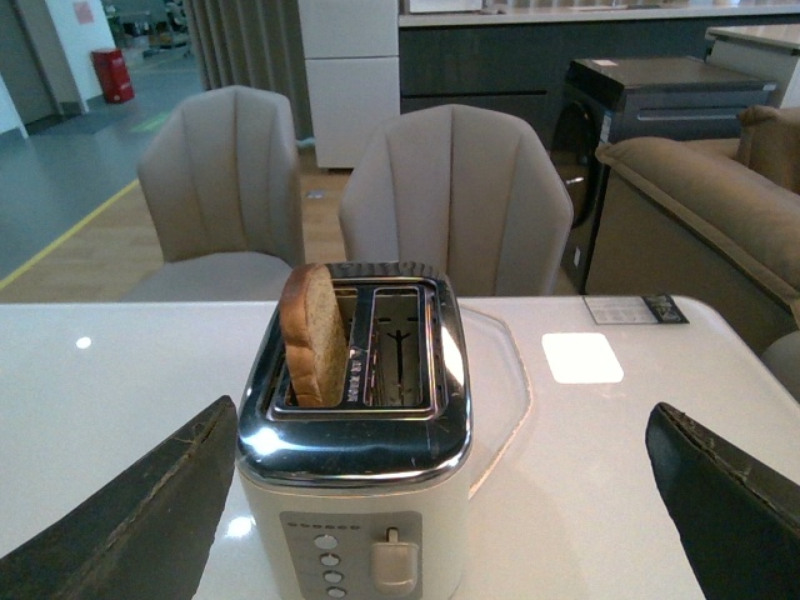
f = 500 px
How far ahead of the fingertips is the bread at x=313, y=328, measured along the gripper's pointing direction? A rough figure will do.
The bread at x=313, y=328: 22 cm.
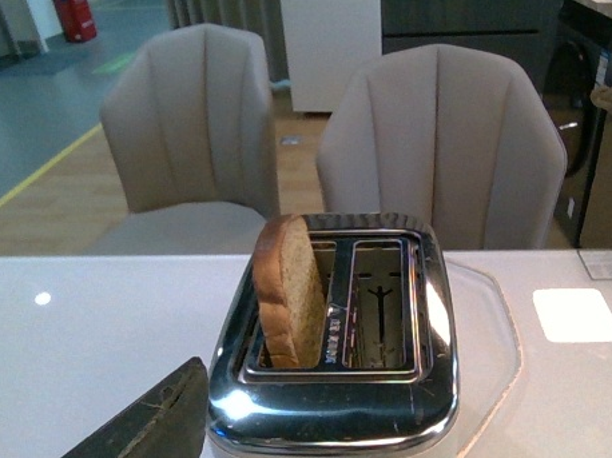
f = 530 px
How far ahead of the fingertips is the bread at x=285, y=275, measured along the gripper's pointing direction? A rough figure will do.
The bread at x=285, y=275: 22 cm.
